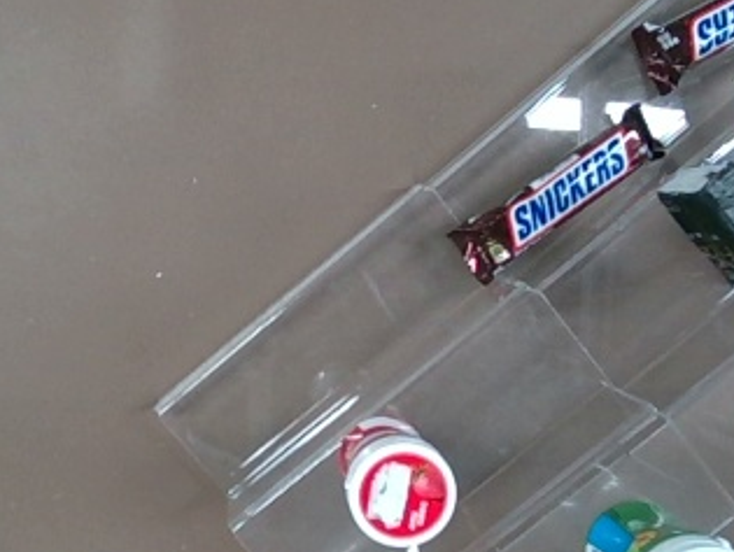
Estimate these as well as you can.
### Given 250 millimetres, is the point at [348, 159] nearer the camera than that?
No

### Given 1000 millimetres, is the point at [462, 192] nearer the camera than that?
Yes

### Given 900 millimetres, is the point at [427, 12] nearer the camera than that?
Yes

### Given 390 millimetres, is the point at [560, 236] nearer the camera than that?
No

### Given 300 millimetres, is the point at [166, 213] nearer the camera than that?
No

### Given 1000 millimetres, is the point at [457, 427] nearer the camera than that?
Yes

